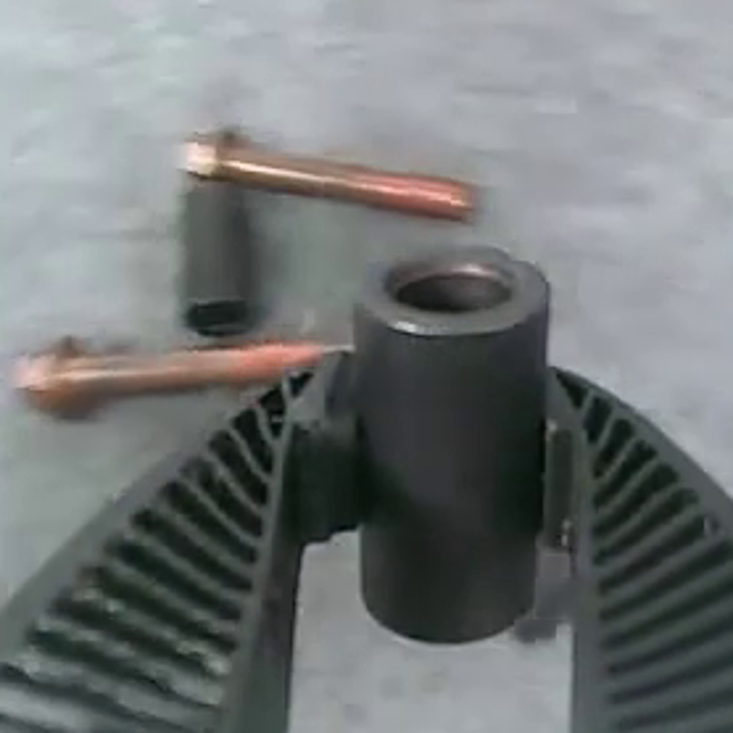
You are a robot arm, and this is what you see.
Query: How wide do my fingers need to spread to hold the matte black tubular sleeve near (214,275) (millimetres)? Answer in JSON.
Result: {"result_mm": 17}
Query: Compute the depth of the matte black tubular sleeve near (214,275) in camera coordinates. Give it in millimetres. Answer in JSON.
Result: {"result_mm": 278}
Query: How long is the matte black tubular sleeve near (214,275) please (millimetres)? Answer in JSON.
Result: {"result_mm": 38}
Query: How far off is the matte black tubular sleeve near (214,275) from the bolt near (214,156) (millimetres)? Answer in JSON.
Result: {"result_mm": 36}
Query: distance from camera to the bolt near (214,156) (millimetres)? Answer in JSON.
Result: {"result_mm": 299}
